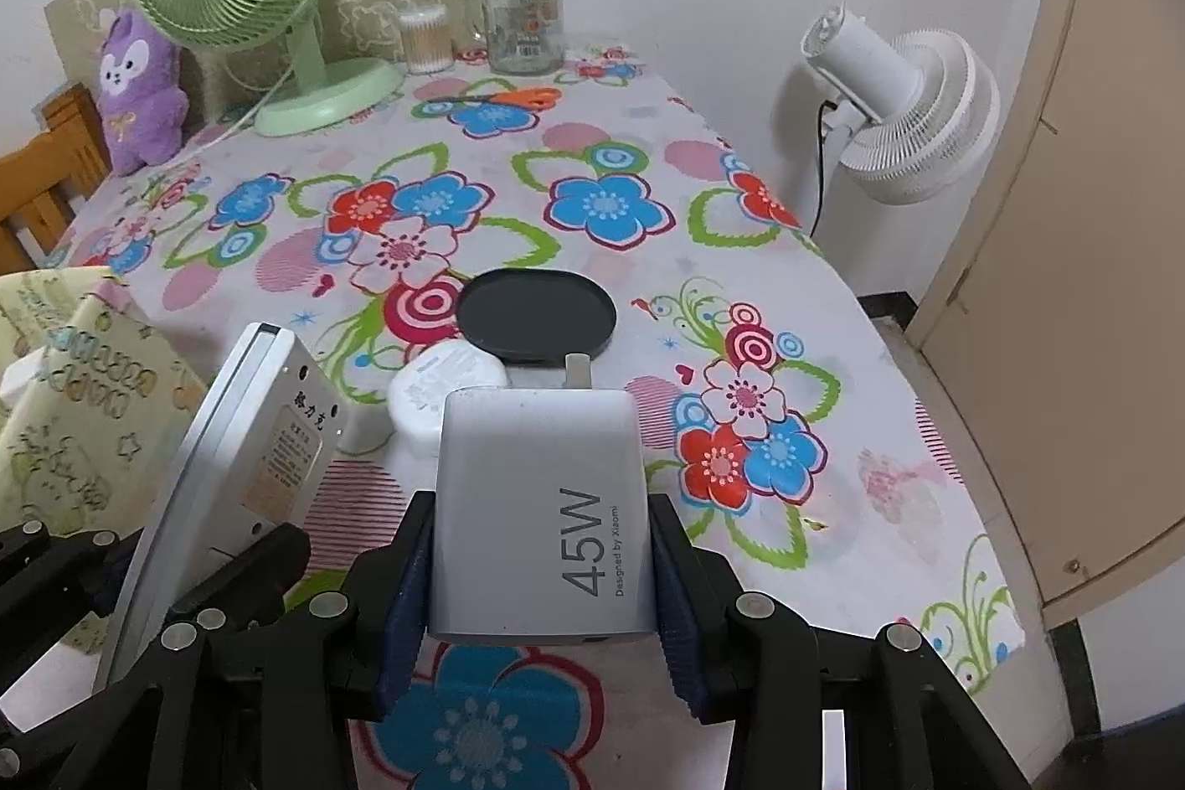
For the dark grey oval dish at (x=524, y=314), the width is 2.9in.
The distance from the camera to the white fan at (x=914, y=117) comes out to 18.4in.
